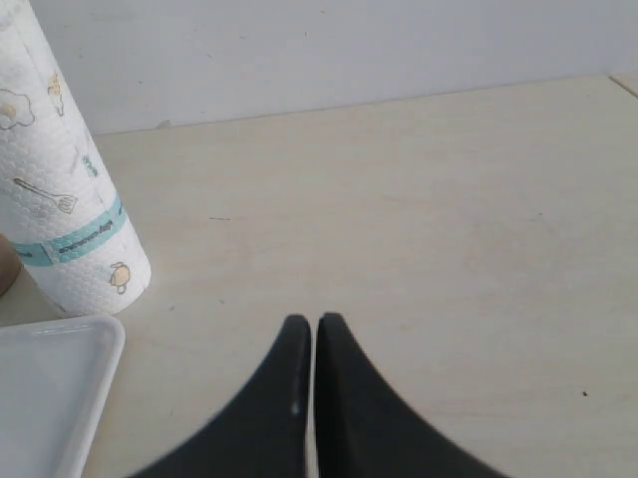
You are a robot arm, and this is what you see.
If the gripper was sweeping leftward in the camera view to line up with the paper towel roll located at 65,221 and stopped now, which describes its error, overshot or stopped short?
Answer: stopped short
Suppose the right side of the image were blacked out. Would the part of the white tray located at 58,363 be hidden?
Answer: no
